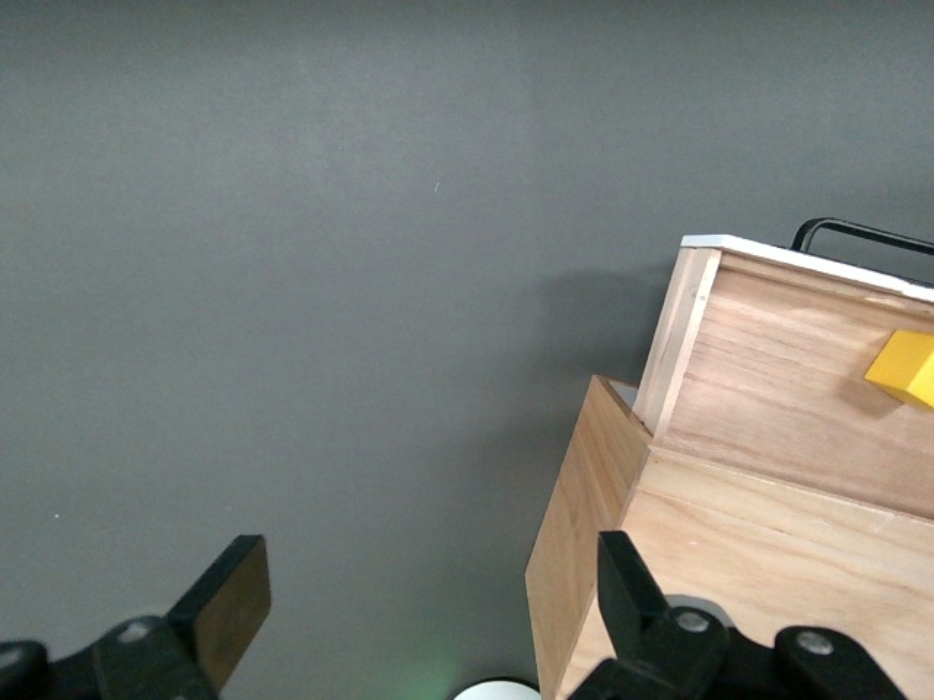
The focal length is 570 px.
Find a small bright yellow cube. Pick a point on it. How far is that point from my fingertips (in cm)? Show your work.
Where the fingertips would meet: pixel (436, 569), depth ≈ 16.4 cm
Small bright yellow cube: pixel (902, 368), depth ≈ 44.5 cm
Ahead = object depth - fingertip depth = 44.5 - 16.4 = 28.1 cm
Right of the fingertips ≈ 35.3 cm
Down from the fingertips ≈ -5.3 cm
Straight-line distance = √(ahead² + right² + down²) = √(28.1² + 35.3² + (-5.3)²) = 45.4 cm
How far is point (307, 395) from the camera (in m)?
0.62
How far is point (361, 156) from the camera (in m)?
0.56
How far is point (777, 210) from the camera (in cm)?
56.6
